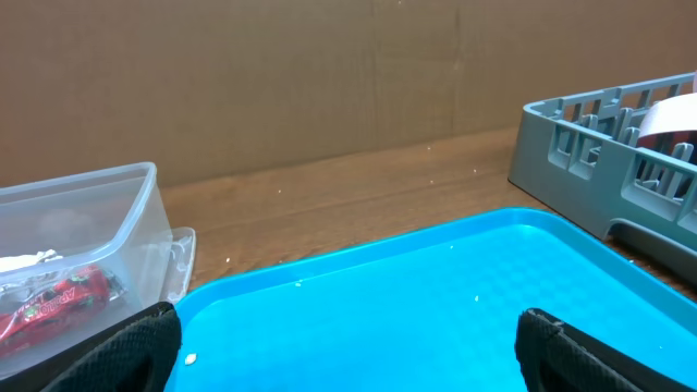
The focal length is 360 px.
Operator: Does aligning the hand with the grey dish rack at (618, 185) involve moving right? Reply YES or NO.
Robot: YES.
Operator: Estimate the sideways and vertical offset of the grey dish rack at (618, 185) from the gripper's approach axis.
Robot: Right by 26.4 centimetres; down by 6.9 centimetres.
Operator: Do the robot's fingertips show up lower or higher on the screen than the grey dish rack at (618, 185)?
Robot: Lower.
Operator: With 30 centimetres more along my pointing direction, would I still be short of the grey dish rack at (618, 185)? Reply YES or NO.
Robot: NO.
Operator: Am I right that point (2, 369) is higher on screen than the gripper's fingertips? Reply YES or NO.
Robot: NO.
